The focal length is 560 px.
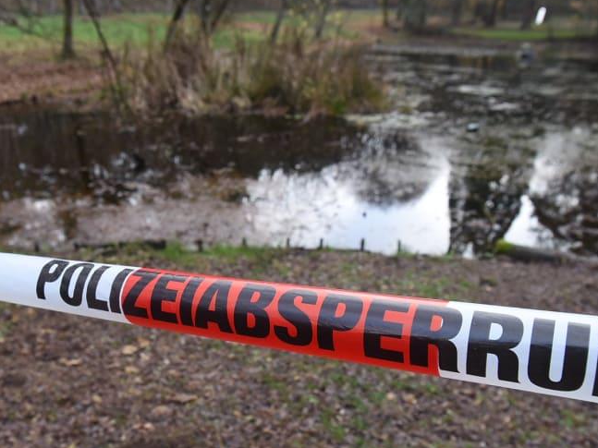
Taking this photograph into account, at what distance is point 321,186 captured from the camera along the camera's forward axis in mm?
9153

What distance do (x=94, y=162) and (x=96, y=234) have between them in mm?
3730

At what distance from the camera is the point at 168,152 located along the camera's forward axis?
1056cm

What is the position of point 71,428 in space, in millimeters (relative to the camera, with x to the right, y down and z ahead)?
(-1193, 1066, 2870)

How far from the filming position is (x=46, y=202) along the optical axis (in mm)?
7642

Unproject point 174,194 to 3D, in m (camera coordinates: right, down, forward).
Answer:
(-1.90, -0.45, 8.30)

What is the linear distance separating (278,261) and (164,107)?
915cm

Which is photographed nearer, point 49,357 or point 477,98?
point 49,357

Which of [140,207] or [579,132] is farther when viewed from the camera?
[579,132]

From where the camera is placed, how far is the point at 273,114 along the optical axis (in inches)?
556

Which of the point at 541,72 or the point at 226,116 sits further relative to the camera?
the point at 541,72

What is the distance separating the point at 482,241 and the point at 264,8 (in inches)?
565

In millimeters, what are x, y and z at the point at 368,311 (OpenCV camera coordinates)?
(157, 206, 1369)

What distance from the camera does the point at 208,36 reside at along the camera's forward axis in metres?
14.2

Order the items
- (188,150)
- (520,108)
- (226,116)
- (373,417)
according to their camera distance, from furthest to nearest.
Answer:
(520,108) > (226,116) > (188,150) > (373,417)

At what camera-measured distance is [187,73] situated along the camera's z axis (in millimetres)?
14143

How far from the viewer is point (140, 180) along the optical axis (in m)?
8.88

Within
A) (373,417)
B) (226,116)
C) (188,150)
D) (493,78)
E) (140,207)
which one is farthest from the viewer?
(493,78)

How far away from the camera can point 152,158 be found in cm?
1018

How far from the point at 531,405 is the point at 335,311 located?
2.44 metres

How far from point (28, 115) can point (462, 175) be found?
33.0 feet

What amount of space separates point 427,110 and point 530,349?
49.2 feet

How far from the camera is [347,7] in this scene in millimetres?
27698
